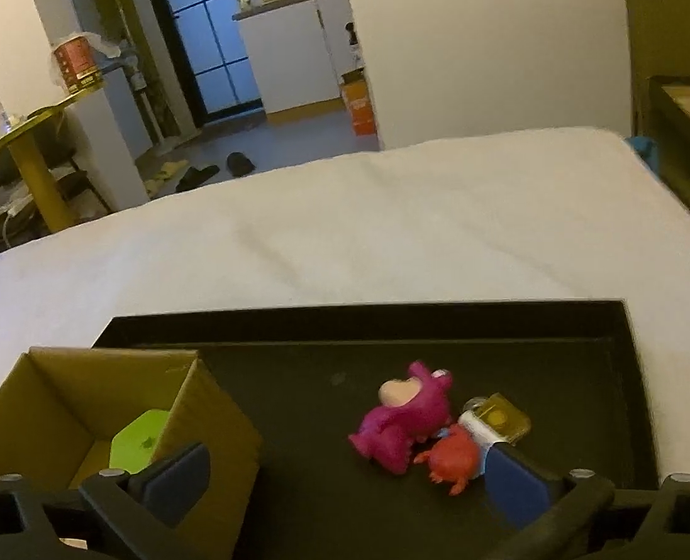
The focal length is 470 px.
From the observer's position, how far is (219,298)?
17.45 inches

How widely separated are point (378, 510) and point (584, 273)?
243 mm

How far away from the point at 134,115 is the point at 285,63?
1.067 m

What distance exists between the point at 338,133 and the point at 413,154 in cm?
171.4

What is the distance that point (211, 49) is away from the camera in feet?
9.340

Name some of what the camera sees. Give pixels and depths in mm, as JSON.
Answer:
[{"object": "black tray", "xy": [624, 359], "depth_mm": 240}, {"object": "pink toy", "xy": [399, 425], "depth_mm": 241}]

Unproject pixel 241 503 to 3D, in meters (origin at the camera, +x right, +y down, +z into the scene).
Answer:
(-0.054, 0.114, 0.217)

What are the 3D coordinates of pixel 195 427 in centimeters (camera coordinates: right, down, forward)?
(-6.8, 6.6, 19.8)

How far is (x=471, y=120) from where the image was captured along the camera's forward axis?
1.470m

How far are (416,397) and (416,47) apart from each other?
1.378m

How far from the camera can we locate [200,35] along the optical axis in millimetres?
2786

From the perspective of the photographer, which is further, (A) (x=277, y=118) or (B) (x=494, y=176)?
(A) (x=277, y=118)

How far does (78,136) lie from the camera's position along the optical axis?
5.019ft

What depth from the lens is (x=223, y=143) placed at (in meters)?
2.617

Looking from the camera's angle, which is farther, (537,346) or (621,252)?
(621,252)

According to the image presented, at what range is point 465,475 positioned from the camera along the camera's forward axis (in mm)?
211

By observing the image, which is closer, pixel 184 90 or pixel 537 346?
pixel 537 346

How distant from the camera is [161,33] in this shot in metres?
2.736
